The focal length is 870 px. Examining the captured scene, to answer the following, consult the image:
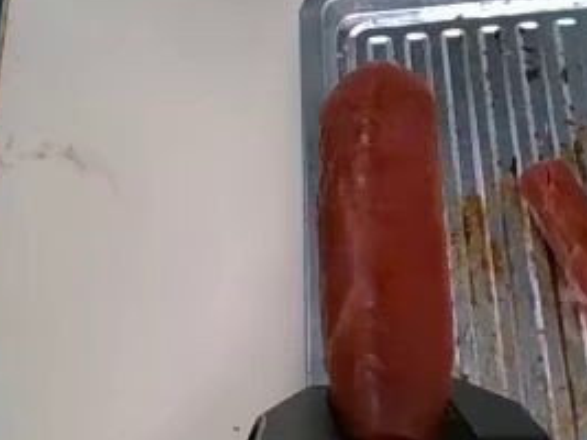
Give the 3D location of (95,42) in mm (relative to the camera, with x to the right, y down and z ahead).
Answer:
(-72, -63, 332)

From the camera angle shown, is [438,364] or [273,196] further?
[273,196]

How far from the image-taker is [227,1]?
0.33 metres

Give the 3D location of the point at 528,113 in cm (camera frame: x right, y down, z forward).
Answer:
(7.4, -3.3, 27.6)

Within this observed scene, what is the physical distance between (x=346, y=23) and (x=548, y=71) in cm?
7.1

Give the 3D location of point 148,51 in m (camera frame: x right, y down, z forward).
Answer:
(-0.052, -0.059, 0.325)

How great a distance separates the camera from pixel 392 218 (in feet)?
0.30

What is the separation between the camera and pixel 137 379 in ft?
0.87

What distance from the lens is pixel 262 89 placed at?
307 mm

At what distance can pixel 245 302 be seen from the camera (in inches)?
10.62

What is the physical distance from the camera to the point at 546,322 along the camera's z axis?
0.24m

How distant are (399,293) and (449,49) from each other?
0.722ft

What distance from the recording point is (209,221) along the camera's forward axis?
286mm

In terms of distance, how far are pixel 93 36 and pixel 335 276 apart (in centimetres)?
26.6

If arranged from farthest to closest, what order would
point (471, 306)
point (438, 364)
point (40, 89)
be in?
point (40, 89)
point (471, 306)
point (438, 364)

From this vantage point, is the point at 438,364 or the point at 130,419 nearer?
the point at 438,364

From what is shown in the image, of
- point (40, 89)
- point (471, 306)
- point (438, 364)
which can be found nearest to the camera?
point (438, 364)

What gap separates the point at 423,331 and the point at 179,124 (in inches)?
9.14

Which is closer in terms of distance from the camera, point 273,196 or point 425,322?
point 425,322

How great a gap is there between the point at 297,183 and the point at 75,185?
77mm

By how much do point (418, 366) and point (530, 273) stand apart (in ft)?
0.58

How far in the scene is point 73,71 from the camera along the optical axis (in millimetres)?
328

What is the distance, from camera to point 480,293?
25.1cm
